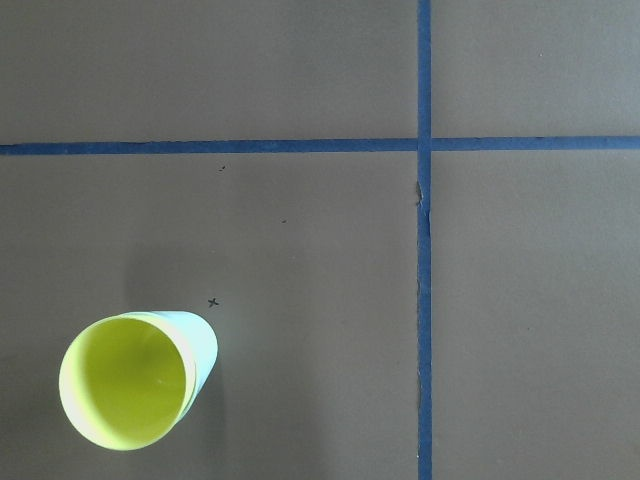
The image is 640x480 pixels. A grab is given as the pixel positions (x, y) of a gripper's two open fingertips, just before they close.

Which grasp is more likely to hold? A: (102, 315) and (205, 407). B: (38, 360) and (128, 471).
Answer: A

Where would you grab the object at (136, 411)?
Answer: [[131, 302], [196, 414]]

